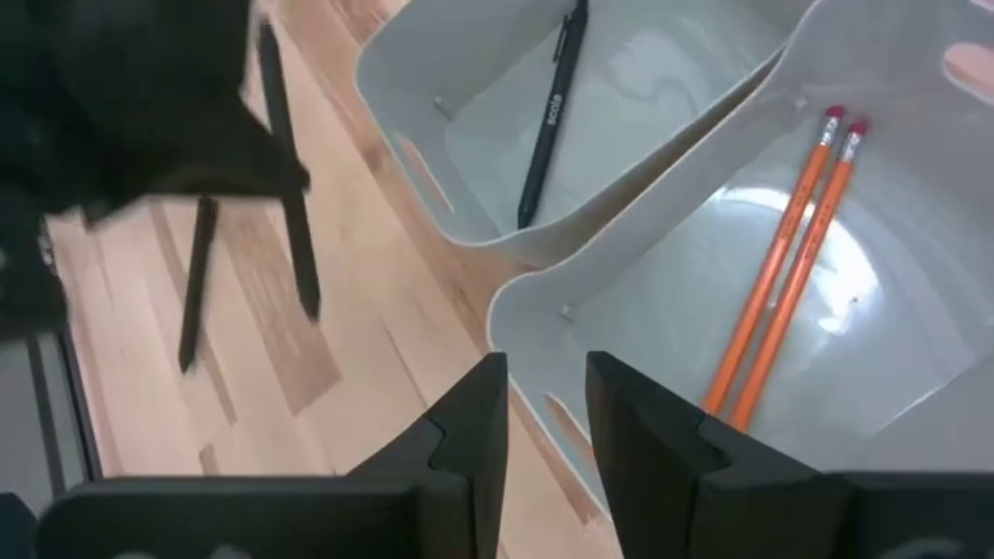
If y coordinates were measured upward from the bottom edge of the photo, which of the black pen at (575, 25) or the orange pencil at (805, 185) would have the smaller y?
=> the orange pencil
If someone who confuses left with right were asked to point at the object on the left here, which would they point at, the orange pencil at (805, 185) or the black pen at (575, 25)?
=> the orange pencil
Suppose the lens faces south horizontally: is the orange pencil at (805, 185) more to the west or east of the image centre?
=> west
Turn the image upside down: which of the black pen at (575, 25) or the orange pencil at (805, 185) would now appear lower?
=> the black pen
